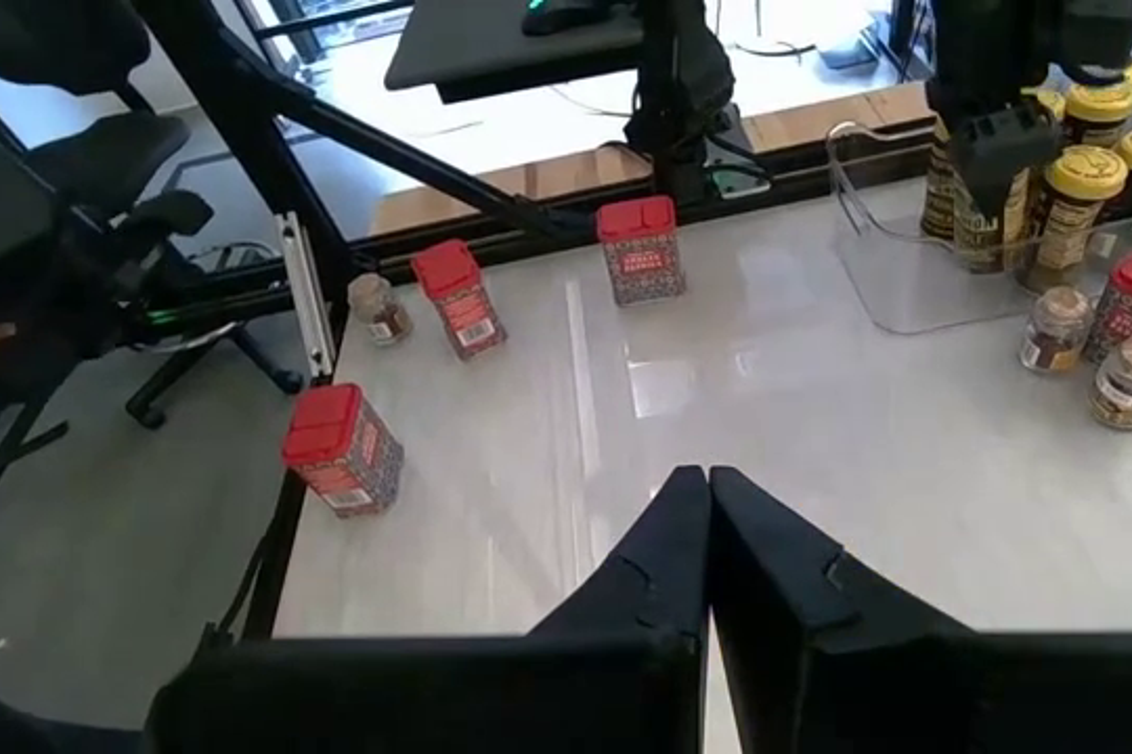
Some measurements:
### From the image, estimate how long the small brown-lidded jar at (1061, 313) really is. Use inches. Digits only.
2.4

### How far away does the small brown-lidded jar at (1061, 313) sit from the point where this was shot in inches? Digits only.
18.6

